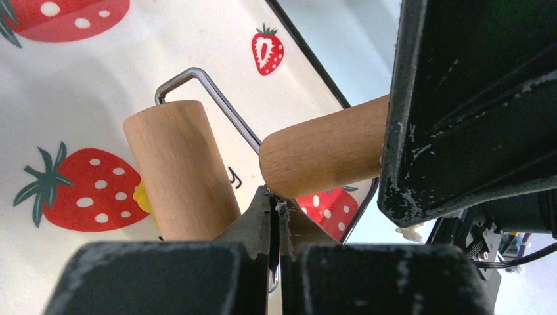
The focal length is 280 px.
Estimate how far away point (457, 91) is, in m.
0.061
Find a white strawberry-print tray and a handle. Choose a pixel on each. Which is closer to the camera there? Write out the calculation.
White strawberry-print tray: pixel (91, 52), depth ≈ 17.0 cm
Handle: pixel (320, 155), depth ≈ 9.6 cm
Compare the depths: 9.6 < 17.0
Closer: handle
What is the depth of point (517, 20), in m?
0.051
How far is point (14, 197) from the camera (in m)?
0.140
